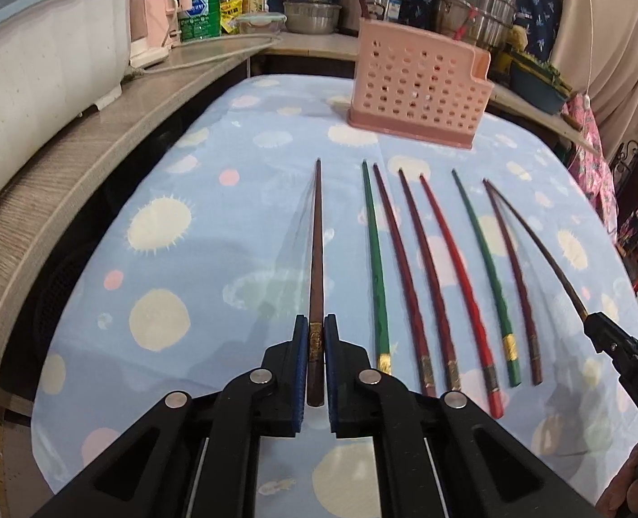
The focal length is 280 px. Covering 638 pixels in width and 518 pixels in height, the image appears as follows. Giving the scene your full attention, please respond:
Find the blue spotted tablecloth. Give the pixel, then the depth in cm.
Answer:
(207,246), 20.0 cm

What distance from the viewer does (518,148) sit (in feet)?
1.221

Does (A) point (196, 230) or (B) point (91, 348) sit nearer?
(B) point (91, 348)

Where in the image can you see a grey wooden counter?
(66,192)

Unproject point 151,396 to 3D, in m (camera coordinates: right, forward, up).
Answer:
(-0.101, 0.131, -0.085)

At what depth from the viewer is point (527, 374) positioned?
0.152 meters

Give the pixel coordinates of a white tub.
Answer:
(30, 79)

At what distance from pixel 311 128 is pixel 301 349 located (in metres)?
0.292

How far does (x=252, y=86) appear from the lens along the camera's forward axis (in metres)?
0.405

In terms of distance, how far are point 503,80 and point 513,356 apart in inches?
36.02

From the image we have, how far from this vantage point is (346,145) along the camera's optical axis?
296 millimetres

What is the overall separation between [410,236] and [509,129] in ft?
1.488

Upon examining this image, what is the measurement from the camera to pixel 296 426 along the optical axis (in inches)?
2.55

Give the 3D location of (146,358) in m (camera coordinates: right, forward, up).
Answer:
(-0.110, 0.145, -0.065)

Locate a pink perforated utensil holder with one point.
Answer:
[418,86]

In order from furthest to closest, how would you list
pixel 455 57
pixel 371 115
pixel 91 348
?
pixel 371 115 → pixel 455 57 → pixel 91 348

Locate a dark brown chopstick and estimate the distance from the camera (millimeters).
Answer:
(315, 246), 190 millimeters

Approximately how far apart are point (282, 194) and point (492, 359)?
0.215 metres

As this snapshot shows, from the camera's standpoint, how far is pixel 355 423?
2.54 inches

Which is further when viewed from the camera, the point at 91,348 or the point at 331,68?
the point at 331,68

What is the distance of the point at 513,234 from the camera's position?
236 millimetres

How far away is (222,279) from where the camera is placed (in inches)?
7.29
